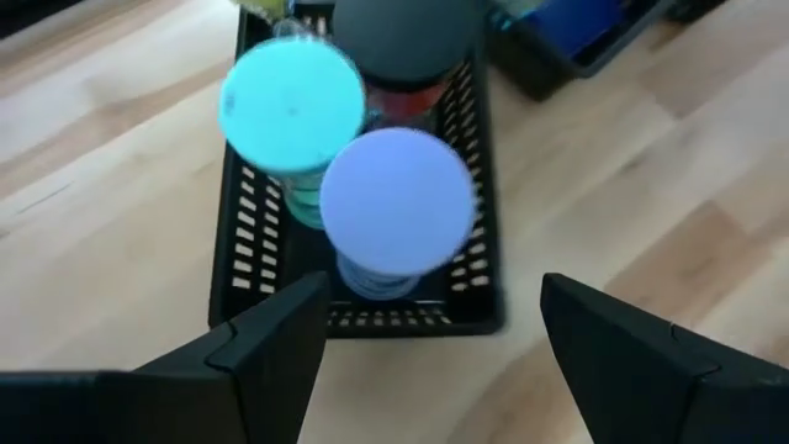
Input: For a person standing where the camera is and facing the same way, which hand, right or left, is nearer to the basket at column 273, row 250?
Output: Left.
Input: If you cut the picture in two and binned the half with the part of the basket at column 273, row 250, which half, right or left, did you bin?
Output: Left.
